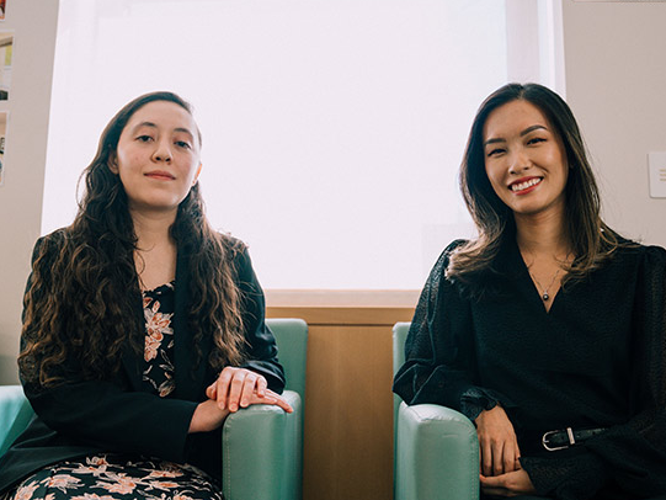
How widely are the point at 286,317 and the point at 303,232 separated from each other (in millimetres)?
364

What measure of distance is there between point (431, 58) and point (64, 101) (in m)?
1.28

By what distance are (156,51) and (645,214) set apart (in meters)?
1.74

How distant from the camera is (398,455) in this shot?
1.33 metres

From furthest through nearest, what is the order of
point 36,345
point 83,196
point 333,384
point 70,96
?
point 70,96 → point 333,384 → point 83,196 → point 36,345

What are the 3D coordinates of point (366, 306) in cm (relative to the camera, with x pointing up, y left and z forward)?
(-18, -11, 186)

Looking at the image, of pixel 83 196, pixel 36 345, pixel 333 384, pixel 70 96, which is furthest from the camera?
pixel 70 96

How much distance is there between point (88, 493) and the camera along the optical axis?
3.19ft

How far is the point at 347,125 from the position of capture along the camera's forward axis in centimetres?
208

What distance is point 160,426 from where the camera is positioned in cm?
109

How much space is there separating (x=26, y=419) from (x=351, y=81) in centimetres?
145

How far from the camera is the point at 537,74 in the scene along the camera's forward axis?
203cm

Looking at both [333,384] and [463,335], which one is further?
[333,384]

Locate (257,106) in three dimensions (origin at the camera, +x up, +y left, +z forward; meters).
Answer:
(0.51, 0.27, 2.12)

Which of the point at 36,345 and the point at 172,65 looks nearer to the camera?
the point at 36,345

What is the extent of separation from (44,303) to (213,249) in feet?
1.23

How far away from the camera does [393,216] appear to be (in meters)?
2.00

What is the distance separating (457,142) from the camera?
202 centimetres

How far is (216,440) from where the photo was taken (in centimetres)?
119

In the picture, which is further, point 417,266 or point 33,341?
point 417,266

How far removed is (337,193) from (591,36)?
0.93 metres

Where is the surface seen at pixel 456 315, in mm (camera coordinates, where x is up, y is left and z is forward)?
(-143, -266, 1256)

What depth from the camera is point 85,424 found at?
112 cm
